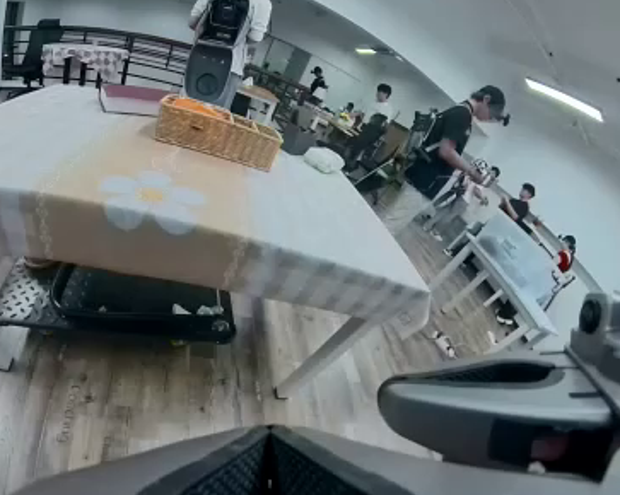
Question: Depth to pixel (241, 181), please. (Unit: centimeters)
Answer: 55.4

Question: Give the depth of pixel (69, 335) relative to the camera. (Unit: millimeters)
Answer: 677

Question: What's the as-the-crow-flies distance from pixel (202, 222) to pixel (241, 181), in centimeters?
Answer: 21.2

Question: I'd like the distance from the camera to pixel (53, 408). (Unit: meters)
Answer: 0.467

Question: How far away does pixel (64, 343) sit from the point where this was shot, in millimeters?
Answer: 642

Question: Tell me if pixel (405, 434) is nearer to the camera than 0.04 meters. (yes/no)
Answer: no

